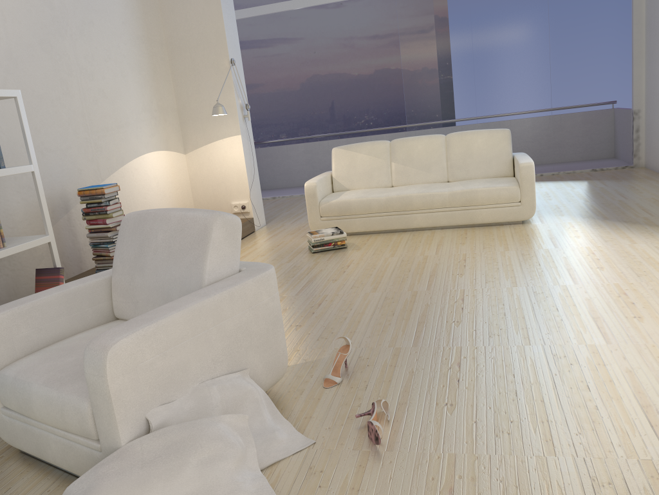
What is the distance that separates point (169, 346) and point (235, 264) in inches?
21.4

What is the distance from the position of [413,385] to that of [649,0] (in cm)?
689

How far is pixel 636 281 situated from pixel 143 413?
289 centimetres

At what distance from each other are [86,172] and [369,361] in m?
3.28

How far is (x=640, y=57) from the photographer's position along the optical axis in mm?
7406

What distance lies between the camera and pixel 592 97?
7683mm

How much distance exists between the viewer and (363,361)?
2761mm

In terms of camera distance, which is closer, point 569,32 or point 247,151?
point 247,151

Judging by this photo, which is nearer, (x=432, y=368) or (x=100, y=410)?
(x=100, y=410)

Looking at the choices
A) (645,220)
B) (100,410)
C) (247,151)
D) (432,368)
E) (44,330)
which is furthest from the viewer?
(247,151)

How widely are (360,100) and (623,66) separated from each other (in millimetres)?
7214

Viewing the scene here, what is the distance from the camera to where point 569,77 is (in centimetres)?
769

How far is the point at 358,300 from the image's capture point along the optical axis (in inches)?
145

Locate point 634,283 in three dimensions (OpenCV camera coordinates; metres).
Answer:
(1.80, 0.21, 3.36)

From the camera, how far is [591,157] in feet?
25.8

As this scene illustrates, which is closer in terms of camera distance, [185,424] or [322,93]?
[185,424]

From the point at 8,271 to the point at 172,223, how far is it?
7.32 feet

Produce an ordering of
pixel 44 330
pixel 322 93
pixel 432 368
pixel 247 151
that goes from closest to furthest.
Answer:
1. pixel 44 330
2. pixel 432 368
3. pixel 247 151
4. pixel 322 93

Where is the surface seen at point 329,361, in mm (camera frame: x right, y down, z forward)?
(-2, 559, 2810)

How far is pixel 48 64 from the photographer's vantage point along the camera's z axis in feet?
14.7

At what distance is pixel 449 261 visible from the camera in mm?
4310

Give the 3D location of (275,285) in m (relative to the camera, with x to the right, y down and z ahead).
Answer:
(-0.23, 0.16, 2.42)

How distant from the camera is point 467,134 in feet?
19.0
